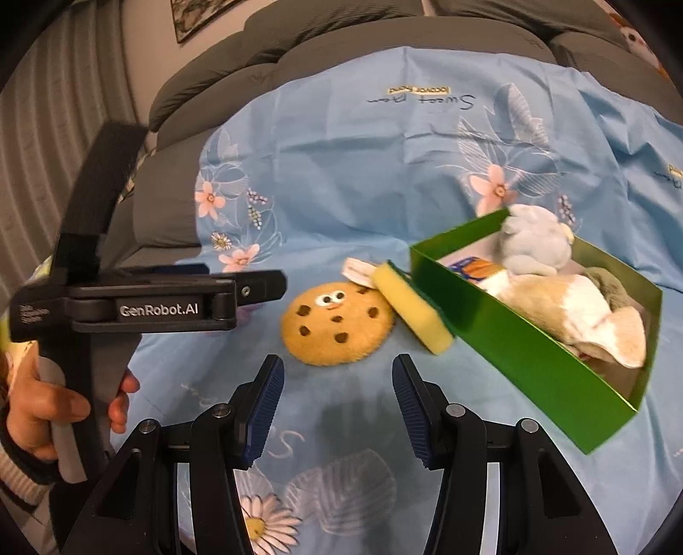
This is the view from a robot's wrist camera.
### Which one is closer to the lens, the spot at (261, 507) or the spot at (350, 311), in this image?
the spot at (261, 507)

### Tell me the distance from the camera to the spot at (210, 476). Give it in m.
0.048 m

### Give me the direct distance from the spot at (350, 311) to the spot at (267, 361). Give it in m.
0.184 m

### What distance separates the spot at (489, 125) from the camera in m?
0.279 m

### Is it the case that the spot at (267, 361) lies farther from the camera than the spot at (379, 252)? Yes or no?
no

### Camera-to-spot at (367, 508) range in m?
0.139 m

